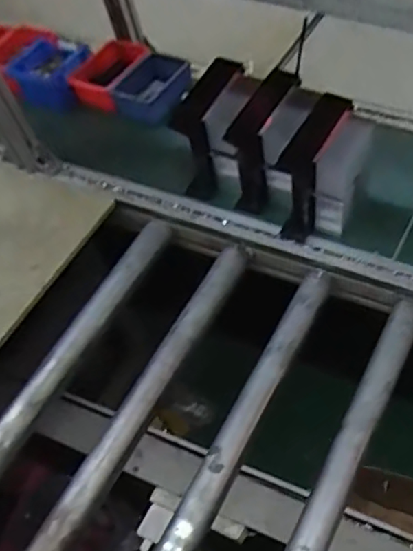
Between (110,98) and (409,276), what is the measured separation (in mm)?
658

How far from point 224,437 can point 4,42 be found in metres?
1.023

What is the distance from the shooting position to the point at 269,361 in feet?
2.570

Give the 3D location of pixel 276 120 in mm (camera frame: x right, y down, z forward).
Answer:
(113, -223, 881)

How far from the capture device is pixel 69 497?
0.711 meters

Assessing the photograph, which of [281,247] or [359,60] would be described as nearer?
[281,247]

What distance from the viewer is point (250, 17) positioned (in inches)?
45.00

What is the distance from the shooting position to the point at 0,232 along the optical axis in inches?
40.43

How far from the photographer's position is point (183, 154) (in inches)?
41.54

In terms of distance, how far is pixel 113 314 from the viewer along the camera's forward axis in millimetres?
937

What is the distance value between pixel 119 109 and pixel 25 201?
0.244 m

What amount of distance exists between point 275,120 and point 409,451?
79.0 cm

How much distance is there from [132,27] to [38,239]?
539 millimetres

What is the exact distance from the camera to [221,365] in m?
1.474

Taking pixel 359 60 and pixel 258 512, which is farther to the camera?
pixel 359 60

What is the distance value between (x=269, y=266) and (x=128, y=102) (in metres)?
0.417

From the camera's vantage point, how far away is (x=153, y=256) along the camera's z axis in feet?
3.316

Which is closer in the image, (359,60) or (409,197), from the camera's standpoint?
(409,197)

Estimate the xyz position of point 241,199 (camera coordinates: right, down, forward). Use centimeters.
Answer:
(6.8, -12.1, 99.3)

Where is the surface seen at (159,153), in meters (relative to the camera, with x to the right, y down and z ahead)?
(-0.070, -0.200, 1.058)

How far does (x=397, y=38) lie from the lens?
1.085 metres
